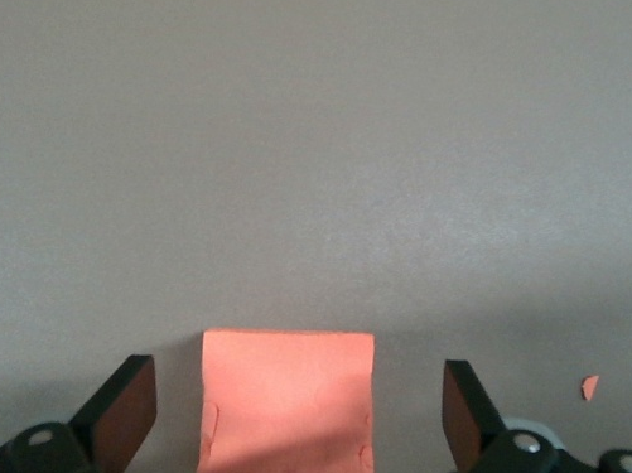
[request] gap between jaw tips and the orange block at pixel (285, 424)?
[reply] 1.2cm
